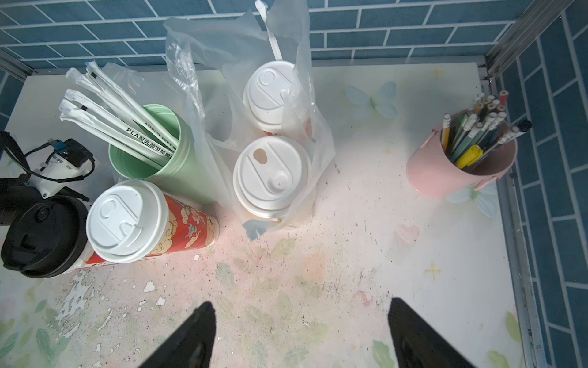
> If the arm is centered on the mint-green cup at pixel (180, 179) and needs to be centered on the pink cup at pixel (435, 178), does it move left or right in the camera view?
right
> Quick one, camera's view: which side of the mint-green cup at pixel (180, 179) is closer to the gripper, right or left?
right
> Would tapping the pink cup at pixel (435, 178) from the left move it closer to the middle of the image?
no
